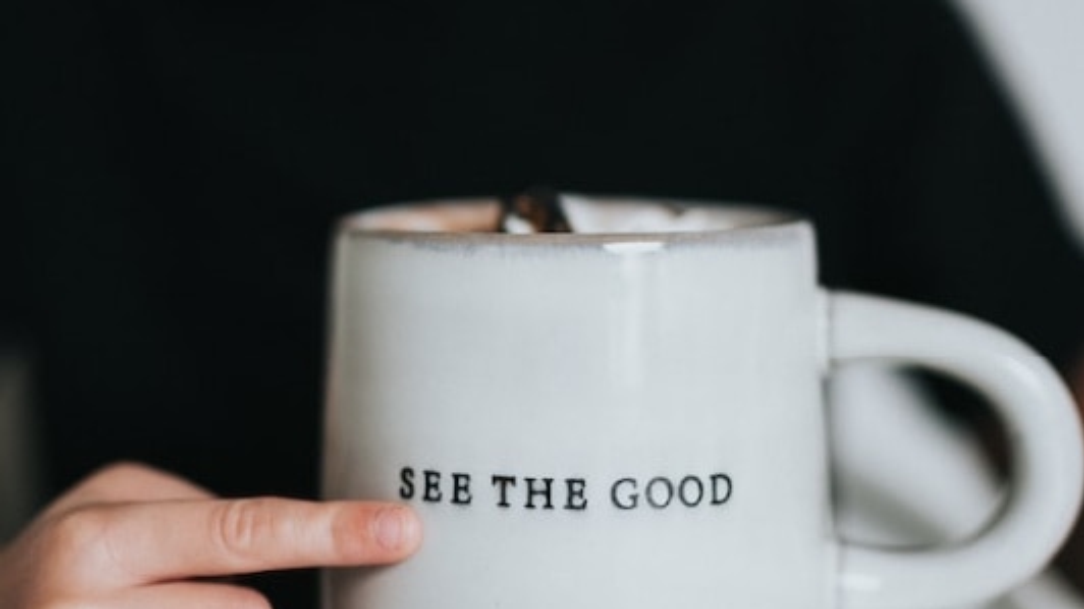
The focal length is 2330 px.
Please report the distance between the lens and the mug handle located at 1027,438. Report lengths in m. about 0.397 m
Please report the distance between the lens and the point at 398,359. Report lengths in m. about 0.374 m
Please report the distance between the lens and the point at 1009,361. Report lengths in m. about 0.391 m
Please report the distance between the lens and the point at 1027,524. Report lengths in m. about 0.400 m
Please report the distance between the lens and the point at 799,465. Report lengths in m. about 0.383 m
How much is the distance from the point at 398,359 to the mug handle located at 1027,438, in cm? about 10.9 cm
